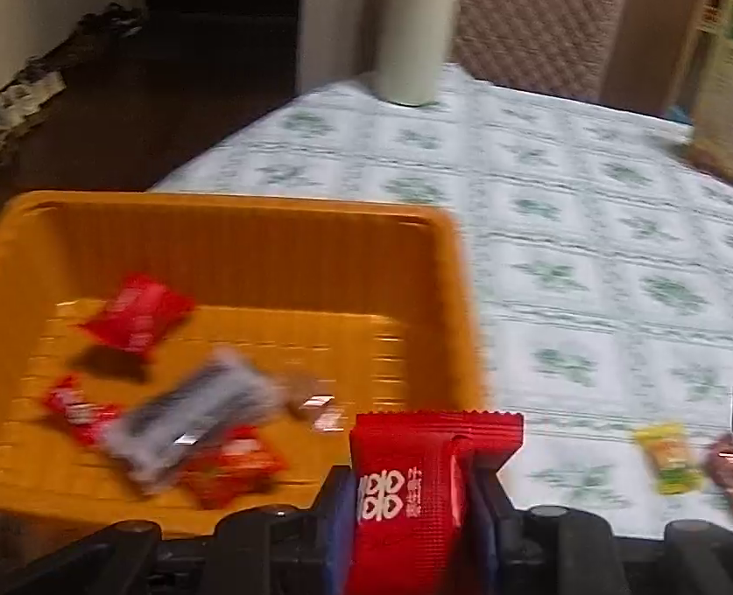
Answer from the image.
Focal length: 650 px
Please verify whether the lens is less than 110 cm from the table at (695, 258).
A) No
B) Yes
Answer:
B
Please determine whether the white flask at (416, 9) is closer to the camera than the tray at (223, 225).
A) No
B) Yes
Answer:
A
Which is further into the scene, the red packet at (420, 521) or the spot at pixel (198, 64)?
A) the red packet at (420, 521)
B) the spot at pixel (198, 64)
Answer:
B
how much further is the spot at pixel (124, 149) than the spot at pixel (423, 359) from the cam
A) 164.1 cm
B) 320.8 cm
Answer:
A
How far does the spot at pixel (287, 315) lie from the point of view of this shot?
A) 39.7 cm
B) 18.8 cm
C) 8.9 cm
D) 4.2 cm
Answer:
A
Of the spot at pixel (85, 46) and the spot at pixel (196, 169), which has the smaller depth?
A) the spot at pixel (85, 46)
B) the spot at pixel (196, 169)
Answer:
B
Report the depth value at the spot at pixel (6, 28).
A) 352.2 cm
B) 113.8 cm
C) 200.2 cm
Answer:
C
